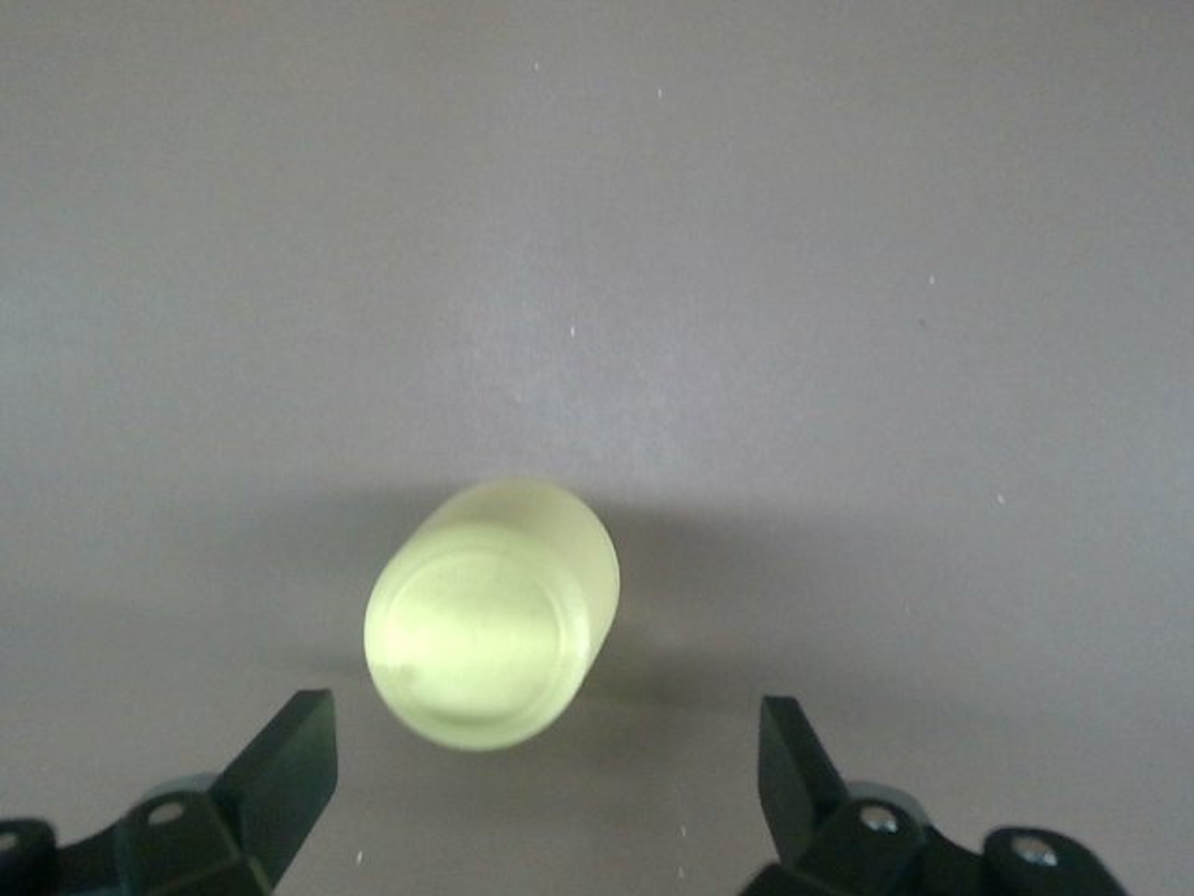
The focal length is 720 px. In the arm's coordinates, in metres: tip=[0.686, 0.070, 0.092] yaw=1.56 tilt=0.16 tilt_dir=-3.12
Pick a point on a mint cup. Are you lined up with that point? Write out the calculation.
Mint cup: at (491, 607)
Where the gripper would land: (556, 704)
Gap right in the image ≈ -0.014 m
Gap up in the image ≈ 0.024 m
Image right, in the arm's axes = (cos(yaw), sin(yaw)) = (cos(1.56), sin(1.56)) = (0.011, 1.000)
Image up, in the arm's axes = (-sin(yaw), cos(yaw)) = (-1.000, 0.011)
Move = gap right * image right + gap up * image up = -0.014 * (0.011, 1.000) + 0.024 * (-1.000, 0.011) = (-0.024, -0.014) m
Goal = tip + move = (0.686, 0.070) + (-0.024, -0.014) = (0.662, 0.056) m
Distance to move = sqrt((-0.024)^2 + (-0.014)^2) = 0.028 m
Lined up (within 0.02 m)? 0.028 >= 0.02, so no
